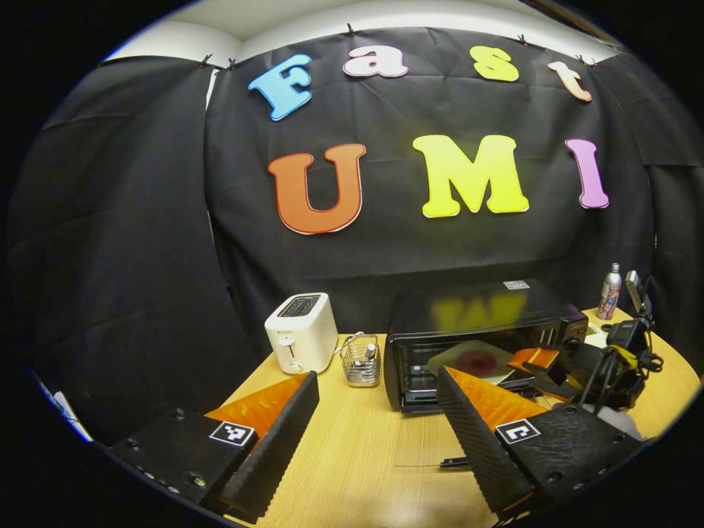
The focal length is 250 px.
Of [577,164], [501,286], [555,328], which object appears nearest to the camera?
[555,328]

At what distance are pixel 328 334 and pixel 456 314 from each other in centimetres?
32.1

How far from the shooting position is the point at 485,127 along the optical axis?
0.573m

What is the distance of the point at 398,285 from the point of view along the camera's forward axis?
0.683m

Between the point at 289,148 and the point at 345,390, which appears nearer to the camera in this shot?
the point at 345,390

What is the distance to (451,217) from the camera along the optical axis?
633mm

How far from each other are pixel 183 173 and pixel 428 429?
0.959 m

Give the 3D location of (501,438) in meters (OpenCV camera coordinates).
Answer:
(0.050, 0.070, 0.054)

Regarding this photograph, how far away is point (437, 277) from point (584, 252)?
1.791ft

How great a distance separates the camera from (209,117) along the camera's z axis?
2.132 feet

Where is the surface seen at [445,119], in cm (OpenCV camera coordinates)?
(26.9, -50.4, 59.3)

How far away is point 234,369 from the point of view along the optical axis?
0.710 meters

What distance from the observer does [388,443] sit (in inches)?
11.39

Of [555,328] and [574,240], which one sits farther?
[574,240]

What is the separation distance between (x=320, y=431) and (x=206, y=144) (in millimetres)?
988

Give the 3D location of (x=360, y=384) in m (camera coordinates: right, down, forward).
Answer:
(0.011, 0.272, 0.440)

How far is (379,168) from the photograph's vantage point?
2.139ft

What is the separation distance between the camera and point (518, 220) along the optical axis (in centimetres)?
59.2

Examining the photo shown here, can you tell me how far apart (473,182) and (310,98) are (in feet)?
2.002

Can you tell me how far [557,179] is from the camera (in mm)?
535

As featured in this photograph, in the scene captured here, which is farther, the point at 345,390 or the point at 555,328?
the point at 345,390

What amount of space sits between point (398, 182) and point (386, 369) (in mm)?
544

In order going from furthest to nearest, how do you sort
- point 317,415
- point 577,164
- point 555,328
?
point 577,164 → point 317,415 → point 555,328
